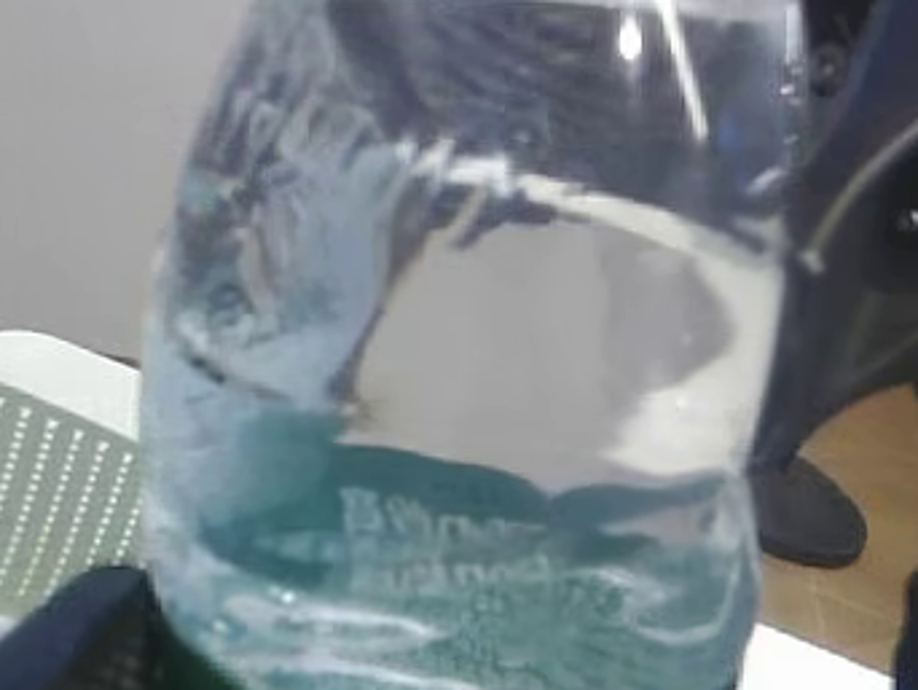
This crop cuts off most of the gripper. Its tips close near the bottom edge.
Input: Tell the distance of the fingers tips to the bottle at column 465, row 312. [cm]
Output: About 4 cm straight-line.
